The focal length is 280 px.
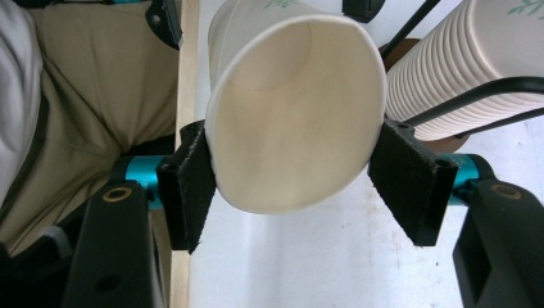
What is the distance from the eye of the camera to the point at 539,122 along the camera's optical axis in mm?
251

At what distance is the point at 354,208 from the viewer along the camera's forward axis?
229 mm

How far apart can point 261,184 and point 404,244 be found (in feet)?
0.572

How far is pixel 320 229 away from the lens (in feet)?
0.736

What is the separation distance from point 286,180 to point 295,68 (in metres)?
0.062

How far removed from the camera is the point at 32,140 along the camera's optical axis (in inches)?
10.97

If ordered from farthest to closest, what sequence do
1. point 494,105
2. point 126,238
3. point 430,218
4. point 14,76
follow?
point 14,76, point 494,105, point 430,218, point 126,238

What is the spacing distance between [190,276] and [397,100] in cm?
20.7

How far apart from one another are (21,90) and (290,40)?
279mm

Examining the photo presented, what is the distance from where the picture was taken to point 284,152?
12.7 centimetres

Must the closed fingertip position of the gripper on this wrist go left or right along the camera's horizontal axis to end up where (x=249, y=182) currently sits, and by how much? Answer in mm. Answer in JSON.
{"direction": "left", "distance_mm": 17}

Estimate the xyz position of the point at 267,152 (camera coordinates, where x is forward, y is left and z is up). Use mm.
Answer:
(125, 2, 1)

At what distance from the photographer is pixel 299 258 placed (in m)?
0.220

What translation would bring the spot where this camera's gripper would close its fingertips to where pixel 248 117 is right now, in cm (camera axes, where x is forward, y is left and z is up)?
(2.6, 2.0, 2.4)

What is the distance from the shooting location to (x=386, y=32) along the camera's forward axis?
253 mm

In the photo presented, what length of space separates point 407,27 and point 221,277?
226 millimetres

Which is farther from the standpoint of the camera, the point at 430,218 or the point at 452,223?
the point at 452,223

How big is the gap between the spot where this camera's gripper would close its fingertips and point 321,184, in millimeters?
13

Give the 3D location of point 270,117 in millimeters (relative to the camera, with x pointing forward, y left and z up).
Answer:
(143, 1, 18)

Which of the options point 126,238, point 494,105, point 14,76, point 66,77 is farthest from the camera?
point 66,77

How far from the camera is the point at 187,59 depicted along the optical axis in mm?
237

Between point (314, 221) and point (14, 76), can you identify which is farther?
point (14, 76)

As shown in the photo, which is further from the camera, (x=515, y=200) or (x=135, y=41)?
(x=135, y=41)

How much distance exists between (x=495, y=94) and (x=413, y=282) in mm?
166

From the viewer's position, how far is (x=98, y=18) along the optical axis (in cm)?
32.5

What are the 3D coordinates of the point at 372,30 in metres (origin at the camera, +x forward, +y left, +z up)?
(0.252, -0.092, 0.112)

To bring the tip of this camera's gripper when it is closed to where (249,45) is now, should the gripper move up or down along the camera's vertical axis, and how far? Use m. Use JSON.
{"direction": "up", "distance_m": 0.034}
